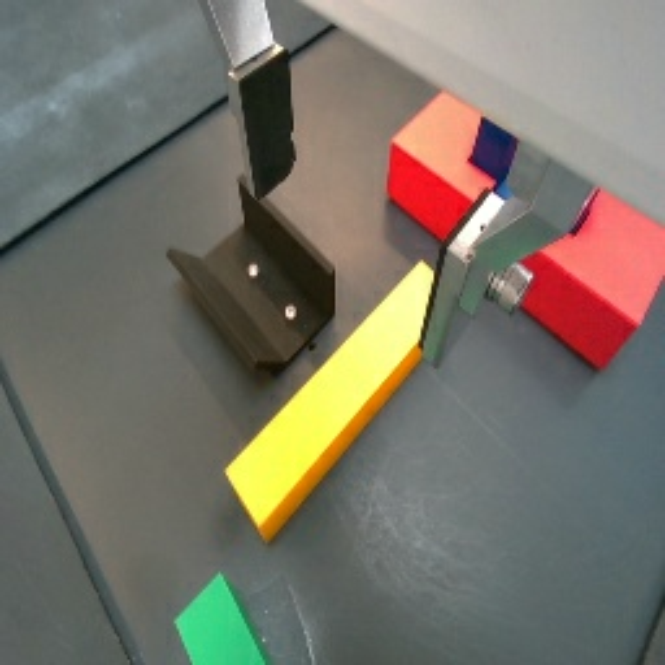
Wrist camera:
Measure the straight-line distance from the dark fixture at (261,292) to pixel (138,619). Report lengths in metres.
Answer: 0.206 meters
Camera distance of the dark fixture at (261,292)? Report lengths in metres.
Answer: 0.364 meters
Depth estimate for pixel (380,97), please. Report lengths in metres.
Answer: 0.499 meters
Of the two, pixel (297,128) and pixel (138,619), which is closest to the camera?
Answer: pixel (138,619)
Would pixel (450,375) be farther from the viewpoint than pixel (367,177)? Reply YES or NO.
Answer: NO
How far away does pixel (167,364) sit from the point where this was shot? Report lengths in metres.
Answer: 0.341 meters
